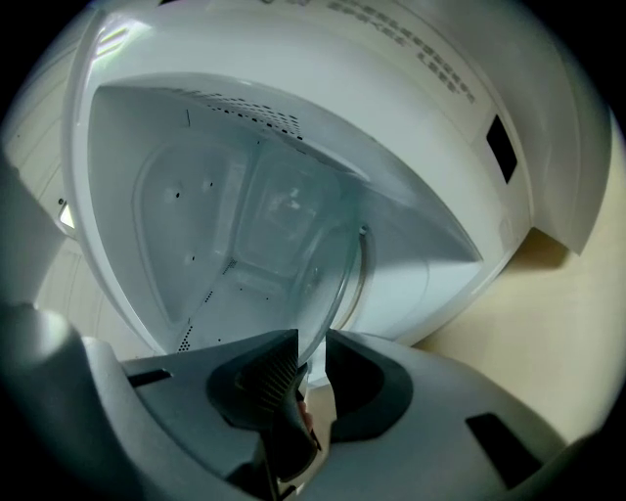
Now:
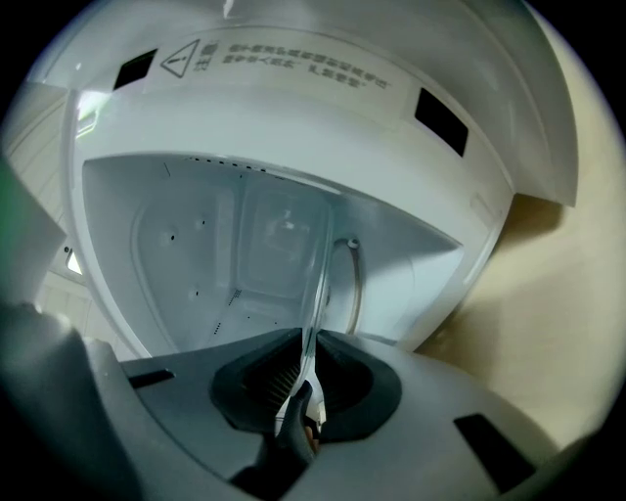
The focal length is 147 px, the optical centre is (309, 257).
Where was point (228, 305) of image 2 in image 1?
[222, 274]
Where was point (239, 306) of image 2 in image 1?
[232, 277]
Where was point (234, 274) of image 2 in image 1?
[232, 244]
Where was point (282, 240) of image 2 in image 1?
[287, 216]
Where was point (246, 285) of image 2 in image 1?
[243, 256]
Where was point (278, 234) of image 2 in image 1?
[281, 211]
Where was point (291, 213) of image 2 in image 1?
[299, 193]
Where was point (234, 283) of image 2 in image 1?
[231, 252]
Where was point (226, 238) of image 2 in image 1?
[230, 205]
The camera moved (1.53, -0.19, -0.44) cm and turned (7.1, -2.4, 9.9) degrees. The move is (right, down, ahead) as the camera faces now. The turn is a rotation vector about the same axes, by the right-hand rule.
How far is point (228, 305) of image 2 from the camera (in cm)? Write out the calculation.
In image 1: (222, 274)
Lens distortion: too large to triangulate
Estimated depth: about 30.7 cm
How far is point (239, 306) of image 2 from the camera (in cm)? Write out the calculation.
In image 1: (232, 277)
Lens distortion: too large to triangulate
Estimated depth: about 32.5 cm
